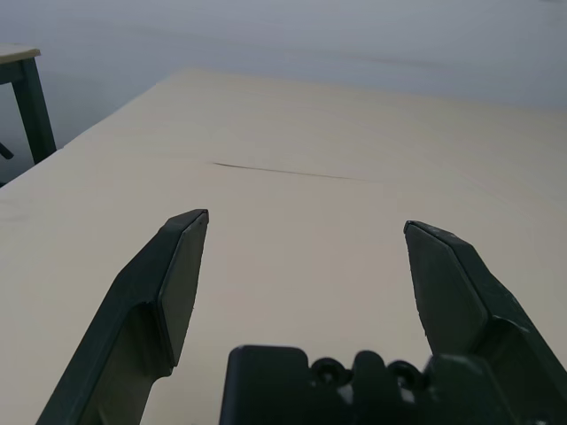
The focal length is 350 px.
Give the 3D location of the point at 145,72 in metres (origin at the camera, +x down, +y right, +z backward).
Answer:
(-0.378, -0.363, -0.921)

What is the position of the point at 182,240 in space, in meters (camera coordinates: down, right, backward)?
(0.007, -0.028, -0.096)

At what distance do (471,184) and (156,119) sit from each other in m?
0.44

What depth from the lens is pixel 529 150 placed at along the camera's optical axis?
500 millimetres

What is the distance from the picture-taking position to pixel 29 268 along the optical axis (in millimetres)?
240

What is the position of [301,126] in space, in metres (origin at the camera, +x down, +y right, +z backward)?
(-0.136, 0.028, -0.538)

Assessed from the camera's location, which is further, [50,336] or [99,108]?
[99,108]

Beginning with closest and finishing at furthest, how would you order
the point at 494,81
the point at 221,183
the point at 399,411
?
the point at 399,411 → the point at 221,183 → the point at 494,81

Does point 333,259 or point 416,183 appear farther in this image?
point 416,183

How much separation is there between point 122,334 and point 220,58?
34.03 inches

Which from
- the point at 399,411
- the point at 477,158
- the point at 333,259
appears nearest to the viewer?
the point at 399,411

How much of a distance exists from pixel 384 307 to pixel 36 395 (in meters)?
0.19

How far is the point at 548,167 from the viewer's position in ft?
1.46

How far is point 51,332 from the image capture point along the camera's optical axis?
7.71 inches

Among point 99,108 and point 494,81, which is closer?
point 494,81

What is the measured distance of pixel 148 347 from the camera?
0.08 meters

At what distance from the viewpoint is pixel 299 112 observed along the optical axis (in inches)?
23.65

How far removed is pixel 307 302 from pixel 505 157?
1.303 feet

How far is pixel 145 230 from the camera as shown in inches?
11.20

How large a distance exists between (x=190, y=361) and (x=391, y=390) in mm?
153

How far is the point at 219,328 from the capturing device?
207 millimetres

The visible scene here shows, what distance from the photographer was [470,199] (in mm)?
362

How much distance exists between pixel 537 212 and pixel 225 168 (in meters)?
0.33
